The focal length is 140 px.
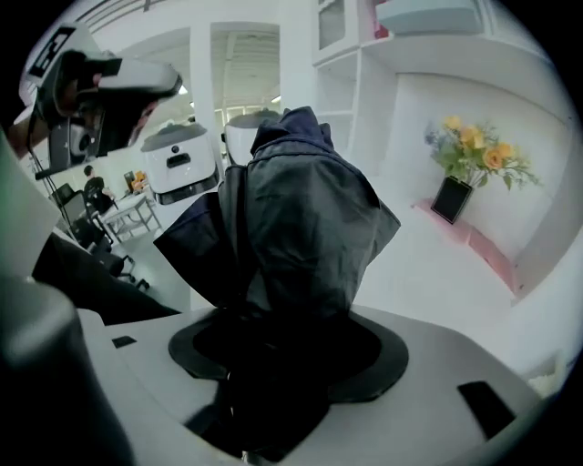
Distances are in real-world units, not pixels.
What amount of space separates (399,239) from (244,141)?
1034mm

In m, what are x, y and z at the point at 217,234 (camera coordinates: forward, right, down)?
(0.079, -0.046, 0.000)

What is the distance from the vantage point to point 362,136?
0.43m

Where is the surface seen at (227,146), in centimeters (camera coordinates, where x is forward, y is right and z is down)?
(91.9, -50.4, -68.4)

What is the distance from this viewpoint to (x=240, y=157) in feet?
2.95

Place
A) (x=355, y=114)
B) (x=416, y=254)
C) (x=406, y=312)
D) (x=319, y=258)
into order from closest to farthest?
(x=319, y=258)
(x=406, y=312)
(x=416, y=254)
(x=355, y=114)

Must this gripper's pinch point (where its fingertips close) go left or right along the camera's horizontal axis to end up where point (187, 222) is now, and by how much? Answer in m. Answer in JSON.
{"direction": "left", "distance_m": 0.058}

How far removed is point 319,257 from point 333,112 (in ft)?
2.21

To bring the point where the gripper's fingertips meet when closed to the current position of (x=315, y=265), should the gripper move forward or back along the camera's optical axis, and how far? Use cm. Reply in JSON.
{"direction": "back", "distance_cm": 3.6}

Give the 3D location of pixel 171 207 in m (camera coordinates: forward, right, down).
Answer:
(0.761, -0.821, -0.185)

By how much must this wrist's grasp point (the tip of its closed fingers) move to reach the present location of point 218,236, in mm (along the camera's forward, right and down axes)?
(-27, -38, -52)

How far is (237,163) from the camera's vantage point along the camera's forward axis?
93.4 centimetres

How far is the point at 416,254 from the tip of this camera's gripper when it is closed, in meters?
0.27

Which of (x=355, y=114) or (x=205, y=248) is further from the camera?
(x=355, y=114)

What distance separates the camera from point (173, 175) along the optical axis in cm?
68.5

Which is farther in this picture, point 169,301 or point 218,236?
point 169,301

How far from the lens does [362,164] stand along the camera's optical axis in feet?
1.70

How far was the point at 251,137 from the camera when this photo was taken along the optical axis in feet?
2.67

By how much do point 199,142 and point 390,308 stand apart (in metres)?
1.12

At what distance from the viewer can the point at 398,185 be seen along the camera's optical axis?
1.646 ft

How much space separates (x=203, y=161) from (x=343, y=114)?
2.844 feet

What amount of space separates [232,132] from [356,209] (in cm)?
112.2

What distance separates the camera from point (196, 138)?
25.69 inches

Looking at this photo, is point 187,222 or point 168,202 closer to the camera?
point 187,222

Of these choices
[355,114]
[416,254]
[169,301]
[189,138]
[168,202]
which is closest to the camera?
[416,254]

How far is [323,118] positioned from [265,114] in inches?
18.88

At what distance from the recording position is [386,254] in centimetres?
22.0
